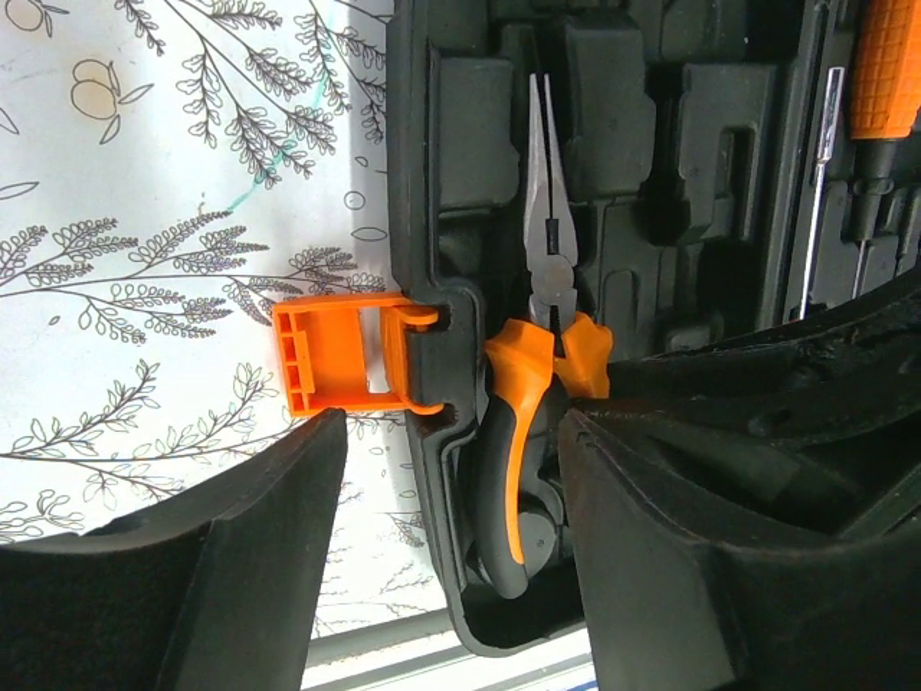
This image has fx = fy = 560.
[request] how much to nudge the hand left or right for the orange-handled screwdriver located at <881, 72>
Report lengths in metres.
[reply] Should be 0.17 m to the right.
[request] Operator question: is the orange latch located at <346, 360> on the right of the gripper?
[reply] no
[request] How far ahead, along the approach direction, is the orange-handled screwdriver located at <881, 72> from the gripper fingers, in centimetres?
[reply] That'd be 14 cm.
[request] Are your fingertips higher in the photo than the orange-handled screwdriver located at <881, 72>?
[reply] No.
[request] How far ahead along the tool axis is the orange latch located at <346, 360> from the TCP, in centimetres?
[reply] About 3 cm along the axis.
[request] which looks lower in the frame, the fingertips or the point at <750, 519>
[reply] In the frame, the point at <750, 519> appears lower than the fingertips.
